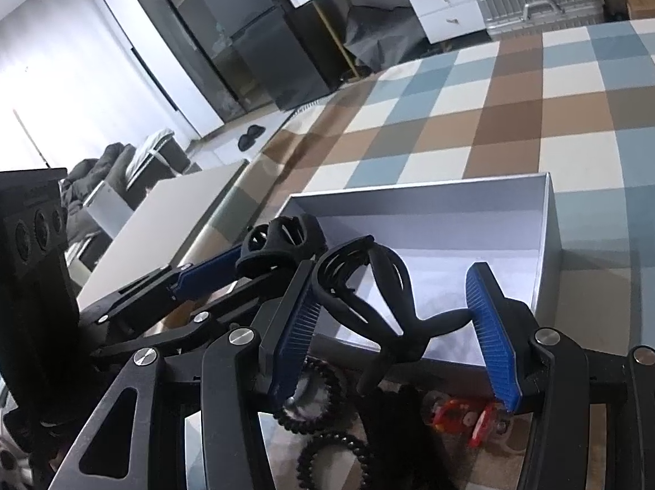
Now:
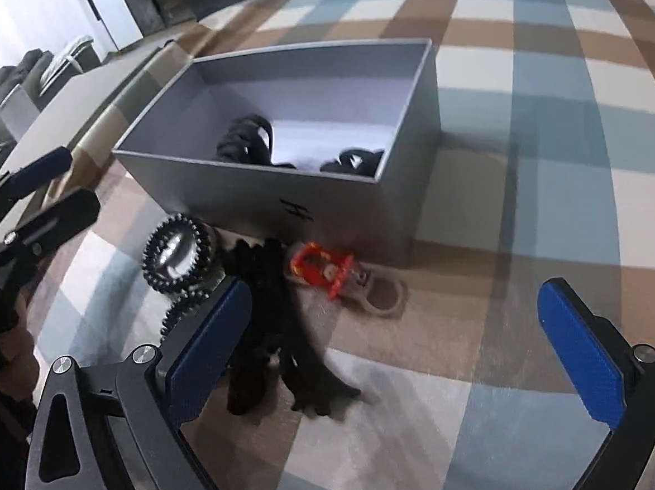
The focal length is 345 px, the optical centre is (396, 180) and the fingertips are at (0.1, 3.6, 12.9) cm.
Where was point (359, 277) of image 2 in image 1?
[499, 427]
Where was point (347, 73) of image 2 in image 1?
[466, 208]
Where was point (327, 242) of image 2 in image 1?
[465, 393]
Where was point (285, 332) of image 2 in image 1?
[429, 474]
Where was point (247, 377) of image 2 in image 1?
out of view
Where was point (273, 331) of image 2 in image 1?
[415, 467]
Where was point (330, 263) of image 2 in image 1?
[469, 412]
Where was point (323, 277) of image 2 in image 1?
[463, 425]
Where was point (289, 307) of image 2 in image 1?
[431, 450]
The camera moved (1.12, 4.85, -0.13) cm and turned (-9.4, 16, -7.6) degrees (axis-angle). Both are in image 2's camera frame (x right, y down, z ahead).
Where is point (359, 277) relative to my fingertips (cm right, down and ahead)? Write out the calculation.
Match in image 1: (499, 427)
Lens distortion: too large to triangulate
Depth ≈ 14.6 cm
Right of the camera ≈ -1.6 cm
Down from the camera ≈ 4.3 cm
Offset = (right, down, depth) - fingertips = (-1.6, 4.3, 14.6) - (0.1, 3.6, 12.9) = (-1.7, 0.7, 1.7) cm
If I closed now, would that point be between the fingertips? maybe
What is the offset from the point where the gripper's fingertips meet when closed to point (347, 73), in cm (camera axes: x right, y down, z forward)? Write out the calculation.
Match in image 1: (466, 208)
Lens distortion: small
Corrected for the turn = (466, 208) rotated by (9.4, -16, 7.6) degrees = (368, 154)
Disparity in y = 154 - 73 = 81 px
Pixels from centre = 154 - 180 = -26 px
Depth = (focal length · move down - pixels from centre · move ahead) / disparity = (345 · 4.85 - (-26) · (-0.13)) / 81 = (1673.25 - 3.38) / 81 = 1669.87 / 81 = 20.6 cm
Right of the camera ≈ -3.1 cm
Down from the camera ≈ -6.6 cm
Offset = (right, down, depth) - fingertips = (-3.1, -6.6, 20.6) - (0.1, 3.6, 12.9) = (-3.2, -10.2, 7.7) cm
If I closed now, would that point be between the fingertips? no
